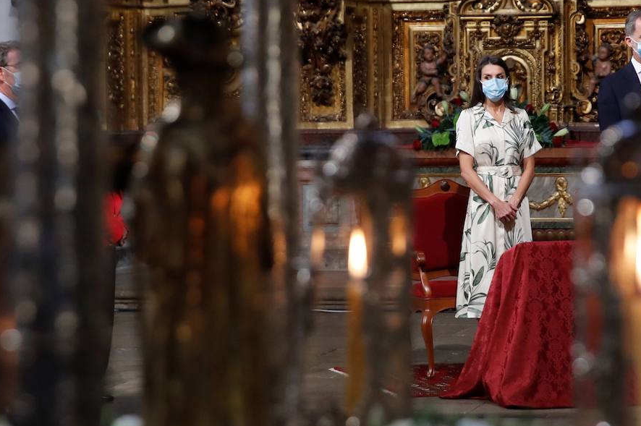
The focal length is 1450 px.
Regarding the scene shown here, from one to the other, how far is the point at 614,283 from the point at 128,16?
9.77 metres

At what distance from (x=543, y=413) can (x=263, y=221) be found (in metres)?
4.09

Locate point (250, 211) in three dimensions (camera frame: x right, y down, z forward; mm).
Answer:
(-84, -2, 1745)

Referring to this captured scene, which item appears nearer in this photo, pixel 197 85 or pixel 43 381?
pixel 43 381

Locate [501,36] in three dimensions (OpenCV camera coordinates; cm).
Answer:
(134, -131, 1081)

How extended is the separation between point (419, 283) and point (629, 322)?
5227mm

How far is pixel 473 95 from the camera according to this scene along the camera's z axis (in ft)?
23.5

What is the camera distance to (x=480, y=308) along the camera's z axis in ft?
22.1

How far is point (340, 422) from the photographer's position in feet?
7.19

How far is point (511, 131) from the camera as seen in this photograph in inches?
276

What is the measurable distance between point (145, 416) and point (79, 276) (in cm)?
36

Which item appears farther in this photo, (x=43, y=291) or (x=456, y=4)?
(x=456, y=4)

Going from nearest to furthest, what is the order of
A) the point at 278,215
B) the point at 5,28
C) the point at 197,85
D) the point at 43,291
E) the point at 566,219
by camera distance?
1. the point at 43,291
2. the point at 197,85
3. the point at 278,215
4. the point at 566,219
5. the point at 5,28

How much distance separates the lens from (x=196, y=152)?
5.51ft

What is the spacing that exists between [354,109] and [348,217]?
8812 millimetres

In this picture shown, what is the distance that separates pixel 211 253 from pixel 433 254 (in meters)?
5.45

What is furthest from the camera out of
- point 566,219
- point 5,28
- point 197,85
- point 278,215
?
point 5,28

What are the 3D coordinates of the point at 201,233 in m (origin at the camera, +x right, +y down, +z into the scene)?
(-0.14, 0.02, 1.69)

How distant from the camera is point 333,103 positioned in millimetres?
10918

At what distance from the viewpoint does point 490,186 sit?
7.03 metres

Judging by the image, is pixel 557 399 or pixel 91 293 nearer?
pixel 91 293

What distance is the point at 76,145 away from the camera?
137cm

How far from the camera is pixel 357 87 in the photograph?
10982mm
